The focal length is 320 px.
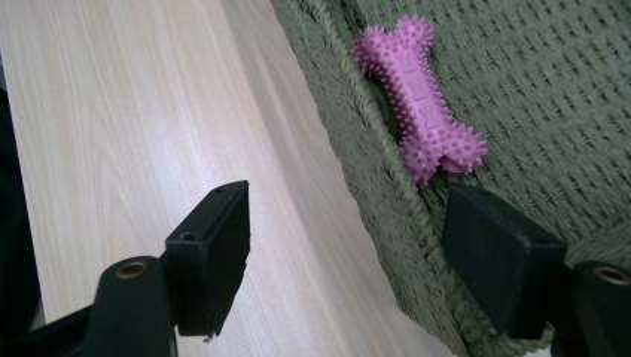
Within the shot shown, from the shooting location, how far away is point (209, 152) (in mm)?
248

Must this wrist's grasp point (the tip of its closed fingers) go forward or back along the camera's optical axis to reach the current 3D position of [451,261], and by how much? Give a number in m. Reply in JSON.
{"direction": "back", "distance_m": 0.021}

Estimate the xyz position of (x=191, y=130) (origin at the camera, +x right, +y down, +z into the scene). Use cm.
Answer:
(-9.7, -3.8, 25.4)

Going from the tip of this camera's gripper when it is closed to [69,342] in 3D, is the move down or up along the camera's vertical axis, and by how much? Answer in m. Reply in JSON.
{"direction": "down", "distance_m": 0.024}

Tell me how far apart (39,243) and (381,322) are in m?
0.260

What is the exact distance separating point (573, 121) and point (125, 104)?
1.112 ft

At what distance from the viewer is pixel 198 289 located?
0.069m

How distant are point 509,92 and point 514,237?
20.4 centimetres

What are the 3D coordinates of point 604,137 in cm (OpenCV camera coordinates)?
(19.6, -2.8, 21.7)

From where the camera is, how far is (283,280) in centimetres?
22.0

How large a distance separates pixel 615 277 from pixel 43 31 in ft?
1.355

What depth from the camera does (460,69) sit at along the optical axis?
24.0 cm

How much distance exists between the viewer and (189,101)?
26.0 centimetres

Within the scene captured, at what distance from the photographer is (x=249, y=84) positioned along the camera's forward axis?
258 millimetres

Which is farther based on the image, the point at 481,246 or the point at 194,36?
the point at 194,36

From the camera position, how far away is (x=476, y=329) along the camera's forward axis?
0.279 ft

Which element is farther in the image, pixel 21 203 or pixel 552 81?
pixel 21 203

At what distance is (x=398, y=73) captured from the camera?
8.37 inches

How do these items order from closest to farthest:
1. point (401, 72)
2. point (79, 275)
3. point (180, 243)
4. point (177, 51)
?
point (180, 243) → point (401, 72) → point (79, 275) → point (177, 51)

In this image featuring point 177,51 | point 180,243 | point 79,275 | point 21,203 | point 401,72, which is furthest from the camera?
point 21,203

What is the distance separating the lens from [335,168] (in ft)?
0.769

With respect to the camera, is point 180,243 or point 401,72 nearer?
point 180,243

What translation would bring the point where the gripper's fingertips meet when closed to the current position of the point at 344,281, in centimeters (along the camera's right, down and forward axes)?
(1.1, 6.3, 10.3)

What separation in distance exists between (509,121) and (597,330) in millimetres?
208

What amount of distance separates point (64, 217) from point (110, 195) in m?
0.040

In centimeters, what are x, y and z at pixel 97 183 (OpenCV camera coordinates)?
(-17.0, 0.4, 25.2)

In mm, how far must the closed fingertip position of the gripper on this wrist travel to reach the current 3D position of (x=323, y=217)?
117
